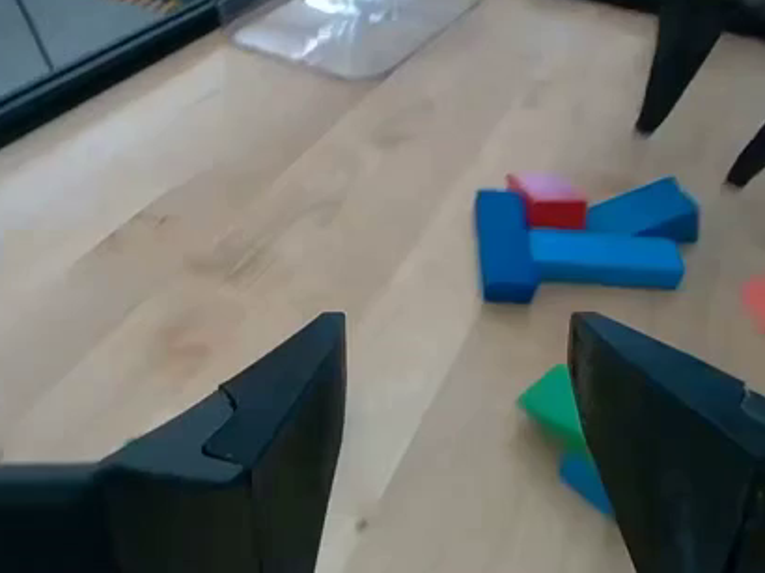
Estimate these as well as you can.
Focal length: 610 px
- Should the camera swing right or left to bring the blue block located at (500, 228) toward the centre of the view?
= right
- Counting everything to the gripper's right as seen by the camera, is the red block located at (555, 200) one of the things counted?
= yes
